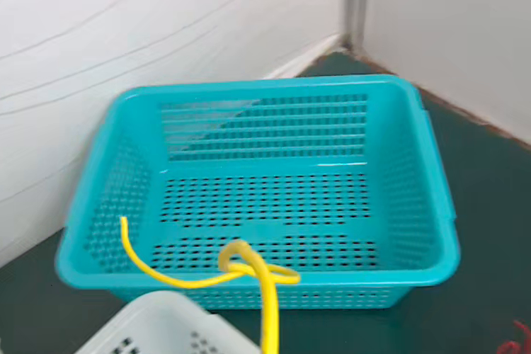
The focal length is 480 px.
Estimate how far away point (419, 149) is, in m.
0.48
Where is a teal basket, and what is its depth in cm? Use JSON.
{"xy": [355, 280], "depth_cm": 39.0}
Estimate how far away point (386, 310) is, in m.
0.49
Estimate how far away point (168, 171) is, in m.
0.63
